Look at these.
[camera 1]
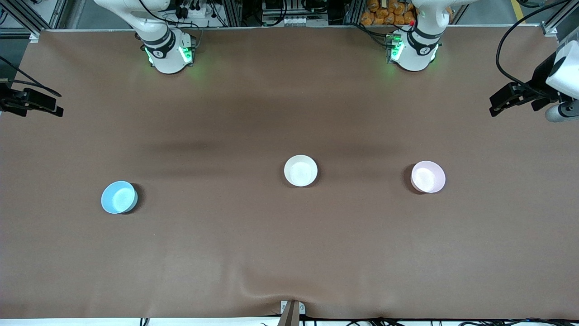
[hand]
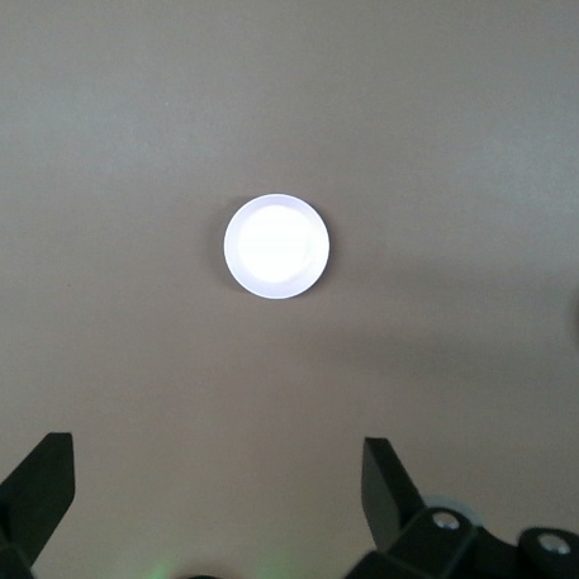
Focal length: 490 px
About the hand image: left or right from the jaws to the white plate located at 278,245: Right
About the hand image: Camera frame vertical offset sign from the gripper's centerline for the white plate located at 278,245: Up
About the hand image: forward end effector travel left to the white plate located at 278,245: 17.2 inches
